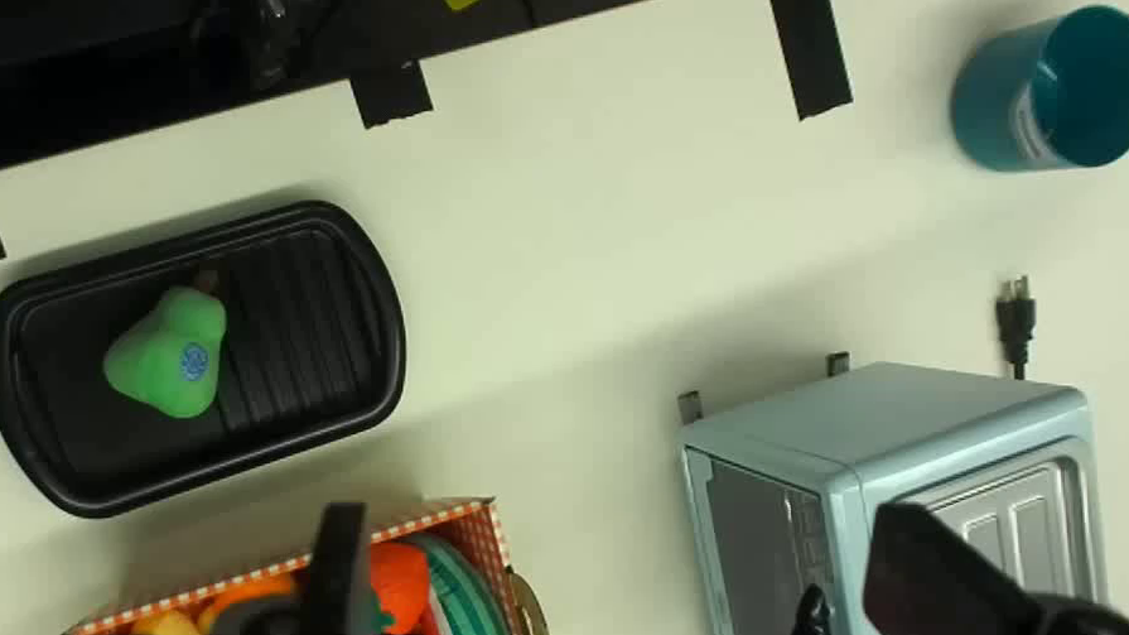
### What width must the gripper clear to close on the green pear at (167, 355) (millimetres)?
58mm

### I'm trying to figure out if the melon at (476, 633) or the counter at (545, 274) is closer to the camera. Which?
The melon

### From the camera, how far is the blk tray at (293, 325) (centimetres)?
61.7cm

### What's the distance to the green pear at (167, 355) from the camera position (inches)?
21.3in

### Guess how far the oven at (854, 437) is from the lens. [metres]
0.549m

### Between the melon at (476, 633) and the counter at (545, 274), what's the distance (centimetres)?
26.2cm

